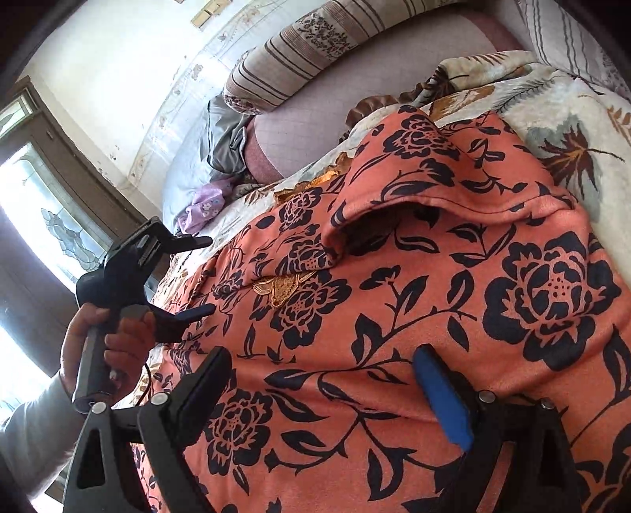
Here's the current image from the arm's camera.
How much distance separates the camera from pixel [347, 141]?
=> Somewhere near 42.3 centimetres.
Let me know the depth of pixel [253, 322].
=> 21.4 centimetres, roughly.
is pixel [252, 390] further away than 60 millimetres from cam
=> yes
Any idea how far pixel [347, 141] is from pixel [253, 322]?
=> About 39.3 centimetres, straight-line.
